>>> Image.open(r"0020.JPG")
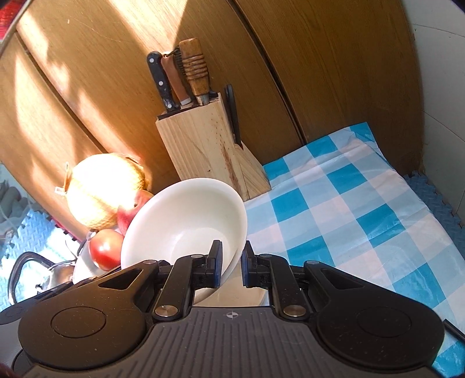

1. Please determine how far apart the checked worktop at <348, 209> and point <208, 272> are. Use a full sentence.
The actual distance between the checked worktop at <348, 209> and point <208, 272> is close to 27.3 centimeters.
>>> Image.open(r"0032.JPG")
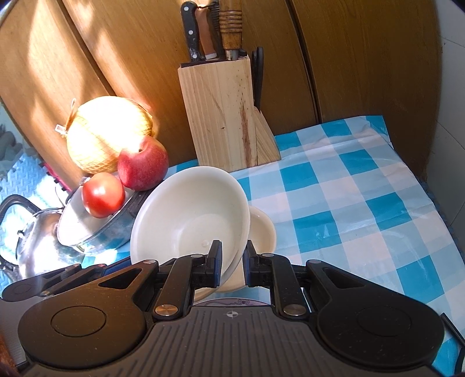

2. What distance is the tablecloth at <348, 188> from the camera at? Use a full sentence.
The depth of the tablecloth at <348, 188> is 29.5 centimeters.
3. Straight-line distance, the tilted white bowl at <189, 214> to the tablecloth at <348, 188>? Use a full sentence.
Between the tilted white bowl at <189, 214> and the tablecloth at <348, 188>, the distance is 24.1 centimeters.
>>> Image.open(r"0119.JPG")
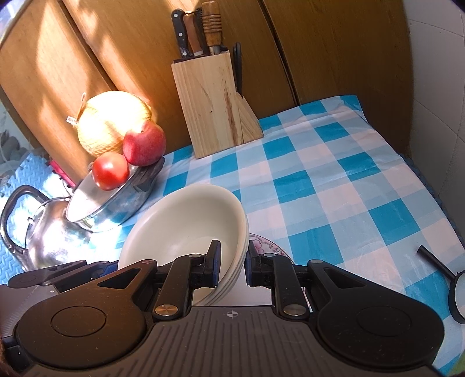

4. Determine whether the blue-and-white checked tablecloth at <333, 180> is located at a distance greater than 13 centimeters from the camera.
yep
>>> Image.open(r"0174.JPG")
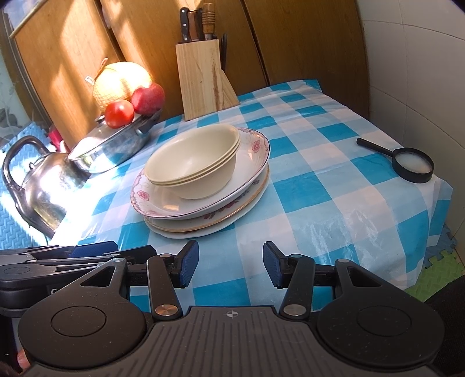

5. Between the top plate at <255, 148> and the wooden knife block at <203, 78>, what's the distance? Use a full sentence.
The actual distance between the top plate at <255, 148> and the wooden knife block at <203, 78> is close to 35.2 centimeters.
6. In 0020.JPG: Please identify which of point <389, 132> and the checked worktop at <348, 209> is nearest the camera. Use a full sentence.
Comparing point <389, 132> and the checked worktop at <348, 209>, the smaller distance from the camera belongs to the checked worktop at <348, 209>.
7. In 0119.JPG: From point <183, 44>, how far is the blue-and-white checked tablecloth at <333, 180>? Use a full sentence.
Taking depth into account, point <183, 44> and the blue-and-white checked tablecloth at <333, 180> are 36.0 centimeters apart.
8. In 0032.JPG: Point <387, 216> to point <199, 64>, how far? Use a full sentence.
The distance separating point <387, 216> and point <199, 64> is roughly 34.7 centimeters.
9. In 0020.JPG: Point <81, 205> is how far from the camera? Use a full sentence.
Measured from the camera, point <81, 205> is 31.6 centimeters away.
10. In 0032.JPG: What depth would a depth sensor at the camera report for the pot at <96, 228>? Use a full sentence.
Relative to the camera, the pot at <96, 228> sits at a depth of 30.3 centimeters.
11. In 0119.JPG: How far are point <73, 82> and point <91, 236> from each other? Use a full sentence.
The Euclidean distance from point <73, 82> to point <91, 236> measures 40.5 centimeters.
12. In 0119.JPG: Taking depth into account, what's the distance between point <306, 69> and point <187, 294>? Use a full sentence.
Going straight from point <306, 69> to point <187, 294> covers 50.0 centimeters.
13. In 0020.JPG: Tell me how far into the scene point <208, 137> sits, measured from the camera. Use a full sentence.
The scene depth at point <208, 137> is 34.0 centimeters.
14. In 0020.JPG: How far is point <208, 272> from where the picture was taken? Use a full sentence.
As far as I can tell, point <208, 272> is 9.3 centimeters from the camera.
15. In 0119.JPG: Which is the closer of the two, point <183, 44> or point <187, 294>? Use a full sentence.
For point <183, 44> versus point <187, 294>, closer to the camera is point <187, 294>.
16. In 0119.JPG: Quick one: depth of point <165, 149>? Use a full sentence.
The z-distance from the camera to point <165, 149> is 39.0 centimeters.
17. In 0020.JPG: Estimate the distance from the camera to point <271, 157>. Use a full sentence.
As far as I can tell, point <271, 157> is 46.3 centimeters from the camera.
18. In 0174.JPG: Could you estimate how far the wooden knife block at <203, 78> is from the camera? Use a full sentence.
The wooden knife block at <203, 78> appears at a camera distance of 50.4 centimeters.
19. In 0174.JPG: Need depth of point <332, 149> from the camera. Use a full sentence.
Relative to the camera, point <332, 149> sits at a depth of 29.0 centimeters.
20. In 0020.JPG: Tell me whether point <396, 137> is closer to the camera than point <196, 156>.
nope
